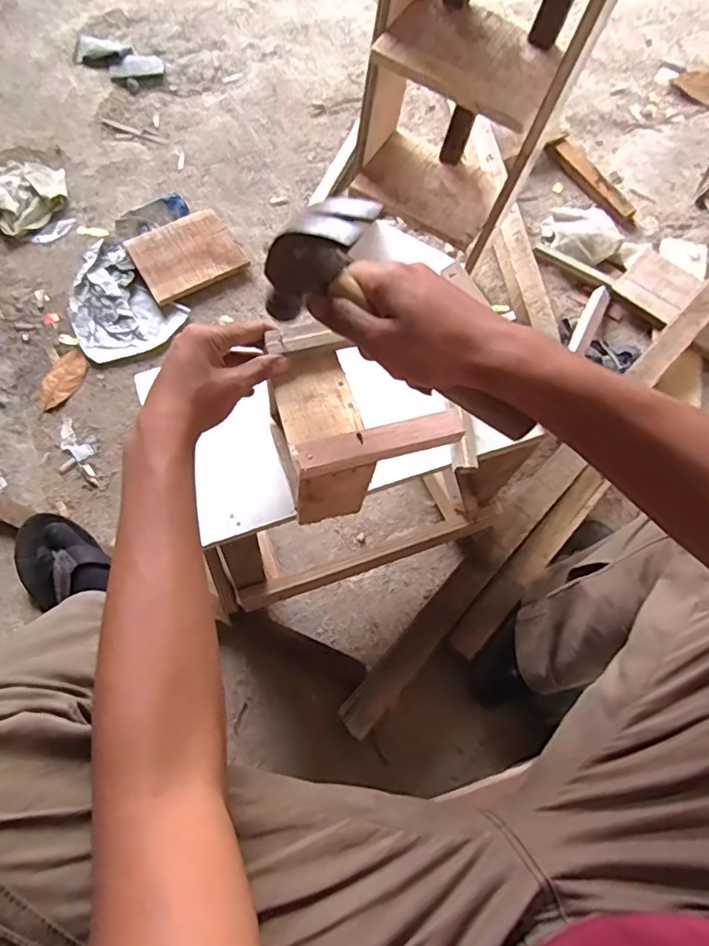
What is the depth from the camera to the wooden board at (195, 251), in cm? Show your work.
Opposite edges: (139, 275), (231, 234)
True span across the line of sight ≈ 18.1 cm
Span in pixels = √((231 - 139)² + (275 - 234)²) = 101 px
Focal length ≈ 550 px
Depth = focal length × true span / span in pixels = 550 × 18.1 / 101 = 98.6 cm
